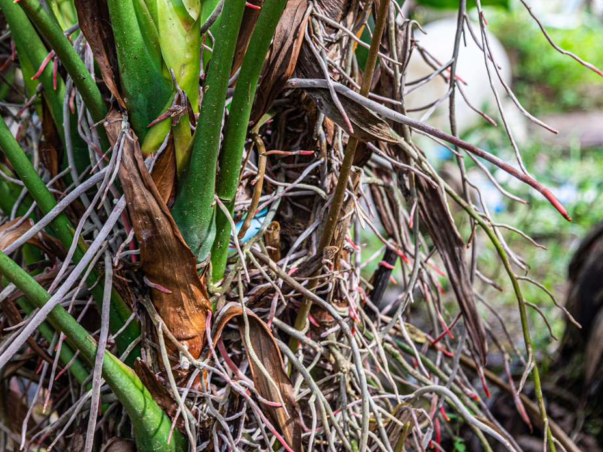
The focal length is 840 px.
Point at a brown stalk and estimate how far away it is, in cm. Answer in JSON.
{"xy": [256, 188], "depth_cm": 62.5}
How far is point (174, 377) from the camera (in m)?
0.600
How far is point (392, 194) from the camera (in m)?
0.726
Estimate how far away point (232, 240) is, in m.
0.606
